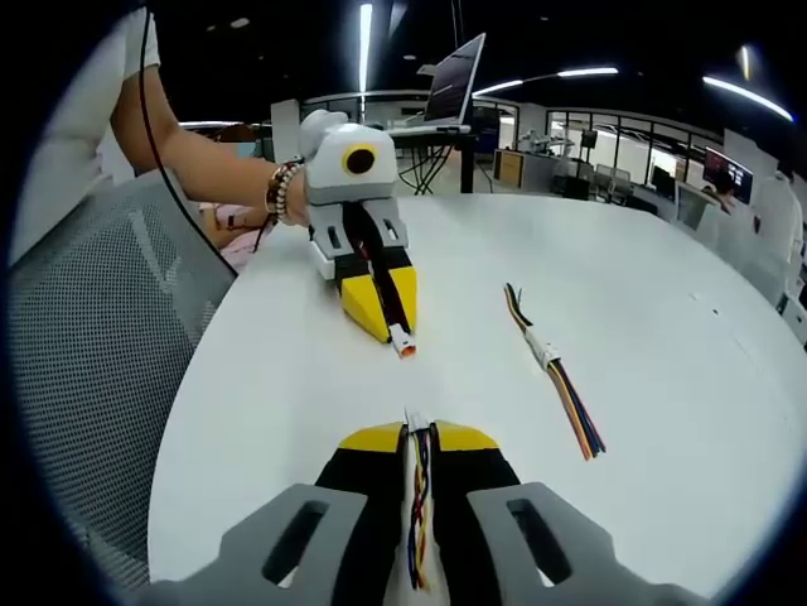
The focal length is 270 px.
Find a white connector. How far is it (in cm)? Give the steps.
Pixel: (401, 340)
Endpoints: (395, 325), (410, 355)
Size in the image = √((410 − 395)² + (355 − 325)²) = 34 px
Real size ≈ 2.3 cm
Distance from the camera = focal length × real size / size in the image = 270 × 2.3 / 34 = 18.3 cm
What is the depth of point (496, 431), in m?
0.123
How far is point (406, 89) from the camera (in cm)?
448.1
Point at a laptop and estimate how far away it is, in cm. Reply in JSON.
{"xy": [449, 95], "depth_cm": 49.0}
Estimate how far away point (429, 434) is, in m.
0.111
